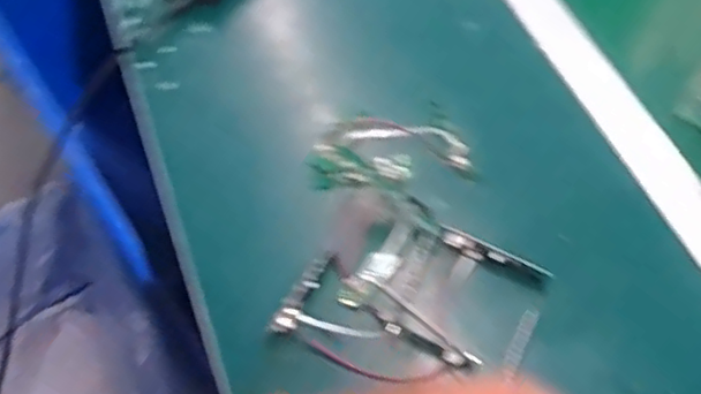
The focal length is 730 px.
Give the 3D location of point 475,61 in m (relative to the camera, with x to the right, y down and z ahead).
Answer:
(0.115, -0.125, 0.675)

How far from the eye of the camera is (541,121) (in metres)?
0.626

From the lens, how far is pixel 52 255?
1167 millimetres

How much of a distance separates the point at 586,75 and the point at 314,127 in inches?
9.67

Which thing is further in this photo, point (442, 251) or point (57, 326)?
point (57, 326)

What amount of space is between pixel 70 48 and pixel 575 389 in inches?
35.01

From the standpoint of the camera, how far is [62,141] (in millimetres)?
1127

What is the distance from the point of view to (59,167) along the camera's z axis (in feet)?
3.706

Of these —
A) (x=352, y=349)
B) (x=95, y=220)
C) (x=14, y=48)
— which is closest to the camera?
(x=352, y=349)

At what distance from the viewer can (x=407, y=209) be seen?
0.543 metres

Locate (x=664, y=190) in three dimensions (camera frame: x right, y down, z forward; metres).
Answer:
(0.246, -0.005, 0.574)

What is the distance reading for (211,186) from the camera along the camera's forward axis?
664mm

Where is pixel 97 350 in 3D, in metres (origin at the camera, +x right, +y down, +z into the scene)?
(-0.418, 0.254, 1.210)

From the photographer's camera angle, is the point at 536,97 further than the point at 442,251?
Yes

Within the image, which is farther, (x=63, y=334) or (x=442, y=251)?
(x=63, y=334)

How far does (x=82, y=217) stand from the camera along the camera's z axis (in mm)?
1150

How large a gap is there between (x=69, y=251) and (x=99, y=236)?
57 mm

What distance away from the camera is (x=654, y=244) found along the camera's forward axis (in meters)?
0.551

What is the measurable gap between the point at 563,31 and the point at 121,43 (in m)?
0.413

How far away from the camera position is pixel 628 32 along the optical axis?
121.7 cm

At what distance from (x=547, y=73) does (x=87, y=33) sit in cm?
72.8

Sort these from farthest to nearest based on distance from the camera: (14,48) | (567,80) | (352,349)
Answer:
(14,48) → (567,80) → (352,349)

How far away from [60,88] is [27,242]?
10.04 inches
